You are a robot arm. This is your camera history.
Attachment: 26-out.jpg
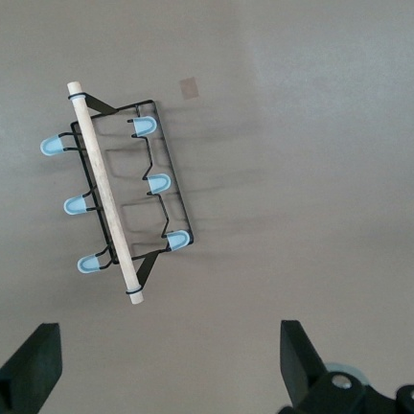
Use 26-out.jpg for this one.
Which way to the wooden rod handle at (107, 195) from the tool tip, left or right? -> Left
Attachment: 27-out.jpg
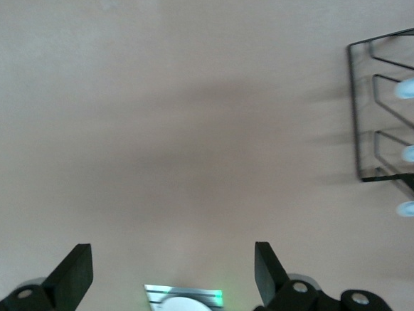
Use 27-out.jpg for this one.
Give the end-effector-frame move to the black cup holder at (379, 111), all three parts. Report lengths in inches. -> Right: 11.7 inches; up: 3.4 inches; forward: 10.4 inches
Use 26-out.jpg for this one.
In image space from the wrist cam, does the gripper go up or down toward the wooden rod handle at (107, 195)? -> Up
